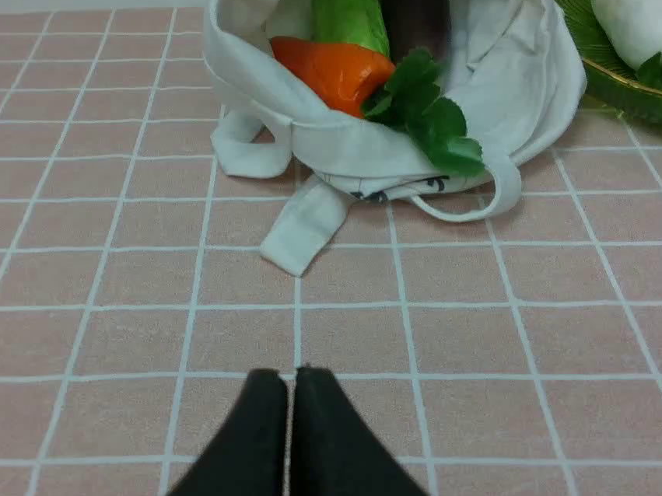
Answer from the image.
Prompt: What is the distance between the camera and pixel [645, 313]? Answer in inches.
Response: about 12 inches

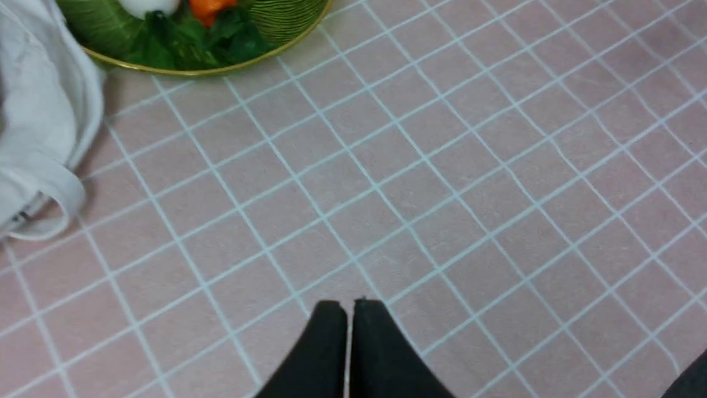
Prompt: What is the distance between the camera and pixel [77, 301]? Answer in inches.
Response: about 14 inches

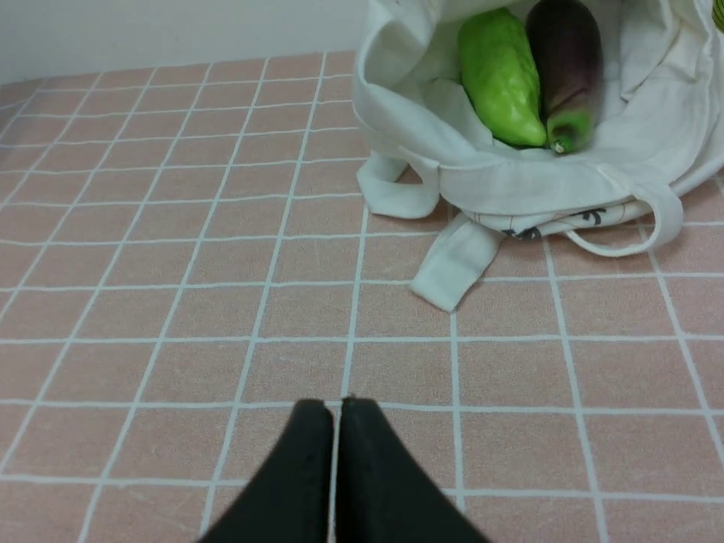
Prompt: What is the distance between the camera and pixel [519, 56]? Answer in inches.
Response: about 16 inches

